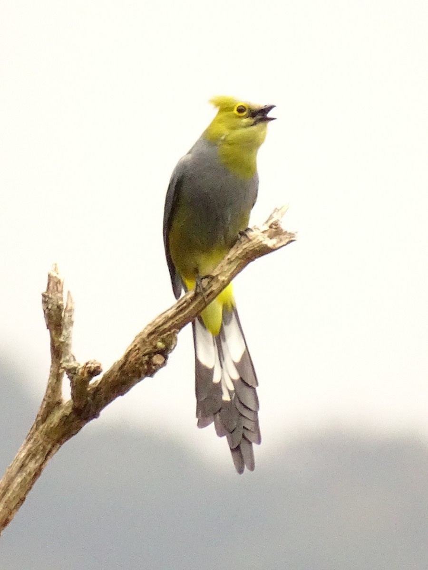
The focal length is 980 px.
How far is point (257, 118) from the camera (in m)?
0.58
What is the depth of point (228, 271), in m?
0.53
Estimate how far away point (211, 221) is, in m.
0.58
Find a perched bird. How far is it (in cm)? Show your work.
Pixel: (197, 253)
Opposite edges: (214, 99), (240, 472)
Span in the image = √((240 − 214)² + (472 − 99)²) = 374 px
Physical span ≈ 22.5 cm
Depth = focal length × physical span ÷ span in the image = 980 × 22.5 ÷ 374 = 59.0 cm
